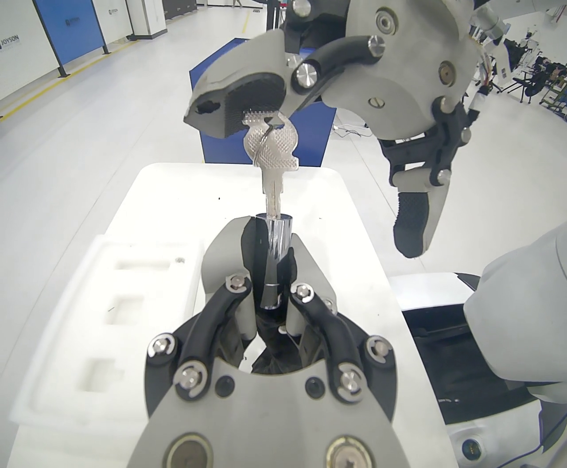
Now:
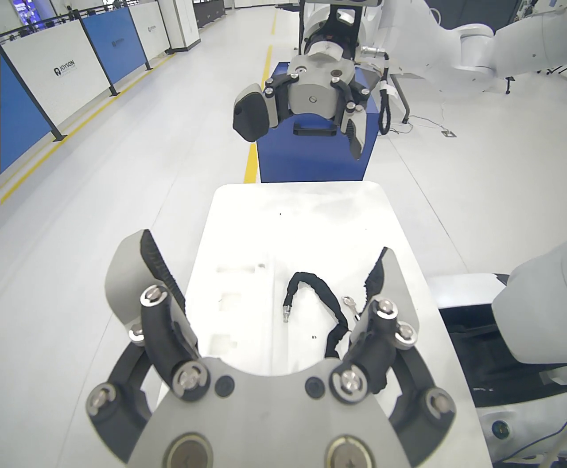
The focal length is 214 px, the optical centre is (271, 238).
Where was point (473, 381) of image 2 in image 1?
[439, 392]
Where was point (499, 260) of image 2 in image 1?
[455, 261]
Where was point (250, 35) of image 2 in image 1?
[220, 31]
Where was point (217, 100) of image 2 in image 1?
[177, 89]
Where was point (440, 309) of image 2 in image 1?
[403, 311]
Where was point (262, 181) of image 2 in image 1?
[205, 161]
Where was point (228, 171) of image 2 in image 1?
[183, 162]
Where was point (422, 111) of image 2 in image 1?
hidden
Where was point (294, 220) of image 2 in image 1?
[235, 206]
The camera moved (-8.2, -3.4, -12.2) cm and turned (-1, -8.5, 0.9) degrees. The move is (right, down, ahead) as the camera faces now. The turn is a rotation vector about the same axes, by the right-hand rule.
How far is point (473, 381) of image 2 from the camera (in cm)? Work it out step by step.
In image 1: (439, 392)
Lens distortion: too large to triangulate
Depth ≈ 62.6 cm
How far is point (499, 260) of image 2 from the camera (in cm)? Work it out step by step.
In image 1: (455, 261)
Lens distortion: too large to triangulate
Depth ≈ 120.6 cm
